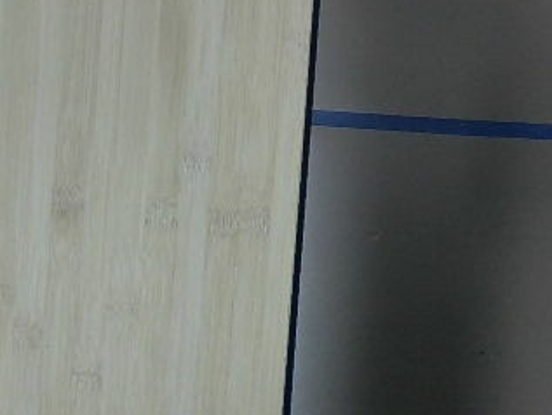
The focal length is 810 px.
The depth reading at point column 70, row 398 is 522 millimetres.
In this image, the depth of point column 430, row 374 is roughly 521 millimetres.
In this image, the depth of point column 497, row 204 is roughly 507 millimetres.
